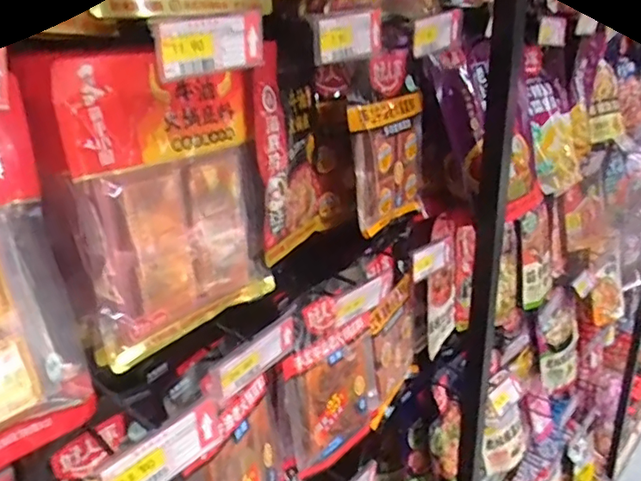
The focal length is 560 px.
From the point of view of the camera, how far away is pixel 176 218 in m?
0.50

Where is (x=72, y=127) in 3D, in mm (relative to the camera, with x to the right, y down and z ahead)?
(-185, -85, 417)

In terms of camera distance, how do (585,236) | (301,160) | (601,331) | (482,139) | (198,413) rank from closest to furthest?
1. (198,413)
2. (301,160)
3. (482,139)
4. (585,236)
5. (601,331)

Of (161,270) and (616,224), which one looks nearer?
(161,270)

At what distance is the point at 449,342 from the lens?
114.8 cm

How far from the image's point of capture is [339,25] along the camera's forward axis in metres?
0.52

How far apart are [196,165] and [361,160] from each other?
0.25 m

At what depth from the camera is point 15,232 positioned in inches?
15.37

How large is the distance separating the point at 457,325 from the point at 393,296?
10.07 inches

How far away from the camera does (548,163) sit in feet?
2.96

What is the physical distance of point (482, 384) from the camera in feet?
2.93

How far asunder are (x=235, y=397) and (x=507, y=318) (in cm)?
77.5

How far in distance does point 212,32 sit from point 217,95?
0.11 m

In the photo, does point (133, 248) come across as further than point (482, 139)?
No

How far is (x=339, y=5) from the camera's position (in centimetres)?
64.5

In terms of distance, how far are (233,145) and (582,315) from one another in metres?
1.37

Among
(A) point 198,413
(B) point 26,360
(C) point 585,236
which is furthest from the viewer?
(C) point 585,236

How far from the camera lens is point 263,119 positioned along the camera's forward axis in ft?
1.83

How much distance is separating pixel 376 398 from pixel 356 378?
2.87 inches

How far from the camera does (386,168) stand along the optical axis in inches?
28.40

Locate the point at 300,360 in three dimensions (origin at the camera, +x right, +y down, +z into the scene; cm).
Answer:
(-2.5, 14.7, 68.5)

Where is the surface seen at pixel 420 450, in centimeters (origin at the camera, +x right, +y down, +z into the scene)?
(17.8, 37.6, 100.2)

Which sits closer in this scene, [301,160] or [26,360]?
[26,360]
